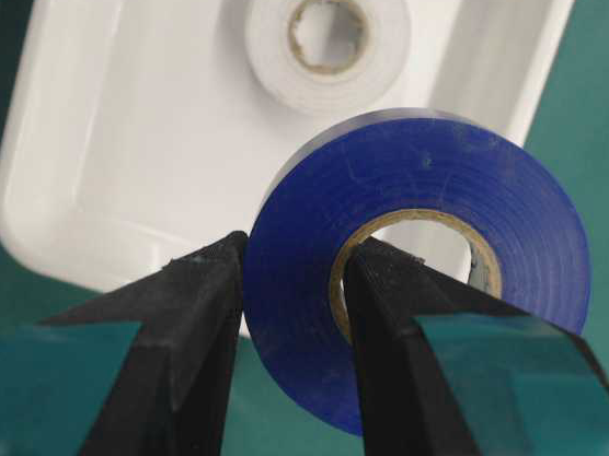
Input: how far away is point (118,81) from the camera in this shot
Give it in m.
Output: 0.349 metres, roughly.
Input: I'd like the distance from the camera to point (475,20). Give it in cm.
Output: Depth: 34.3 centimetres.
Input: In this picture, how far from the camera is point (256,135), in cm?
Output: Close to 35.3 centimetres.
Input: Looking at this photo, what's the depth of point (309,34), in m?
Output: Roughly 0.334 metres from the viewpoint.
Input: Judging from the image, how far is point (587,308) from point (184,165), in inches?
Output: Estimated: 10.7 inches.
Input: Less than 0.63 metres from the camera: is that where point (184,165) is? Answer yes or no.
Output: Yes
